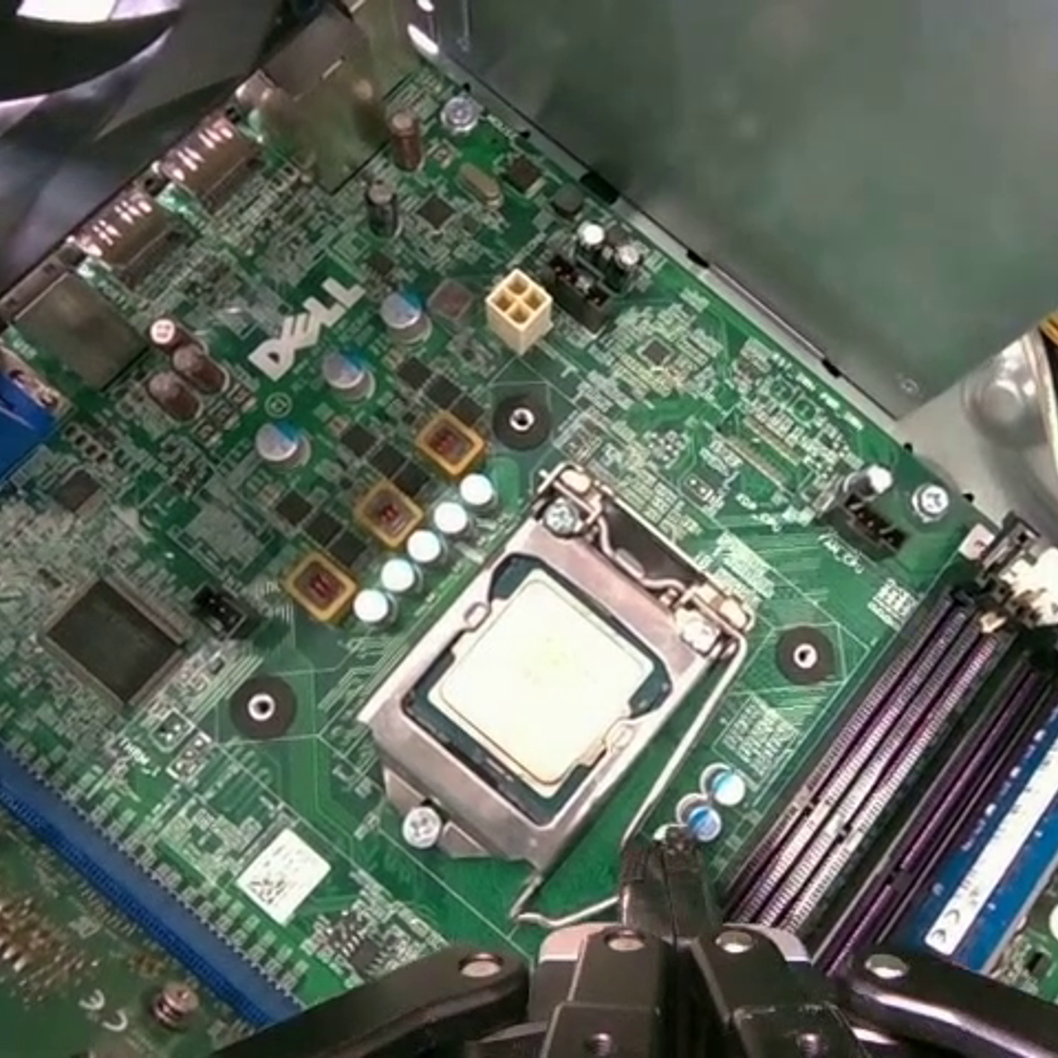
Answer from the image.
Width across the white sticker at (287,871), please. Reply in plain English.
About 1.3 centimetres across.
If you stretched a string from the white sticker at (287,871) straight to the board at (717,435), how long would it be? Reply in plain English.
Roughly 12.0 centimetres in a straight line.
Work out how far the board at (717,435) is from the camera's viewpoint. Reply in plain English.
About 18.5 centimetres from the camera.
